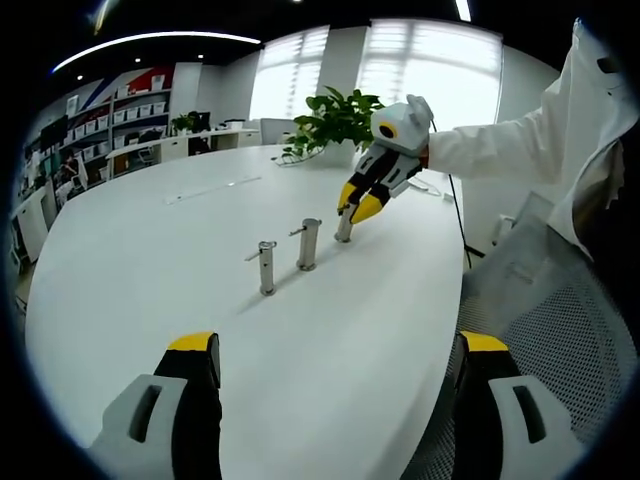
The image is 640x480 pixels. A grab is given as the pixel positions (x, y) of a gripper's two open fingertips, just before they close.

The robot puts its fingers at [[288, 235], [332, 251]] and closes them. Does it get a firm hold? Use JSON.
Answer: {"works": true}

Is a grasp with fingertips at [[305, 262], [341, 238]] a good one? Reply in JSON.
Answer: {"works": false, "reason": "slips"}

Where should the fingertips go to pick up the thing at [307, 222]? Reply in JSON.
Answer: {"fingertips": [[276, 251], [328, 239]]}

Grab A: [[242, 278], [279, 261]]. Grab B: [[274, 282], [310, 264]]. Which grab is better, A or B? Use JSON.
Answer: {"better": "A", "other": "slips"}

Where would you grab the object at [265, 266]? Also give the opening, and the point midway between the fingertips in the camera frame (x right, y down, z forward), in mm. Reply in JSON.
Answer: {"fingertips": [[231, 267], [297, 271]], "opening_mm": 70, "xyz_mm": [-72, 26, 210]}

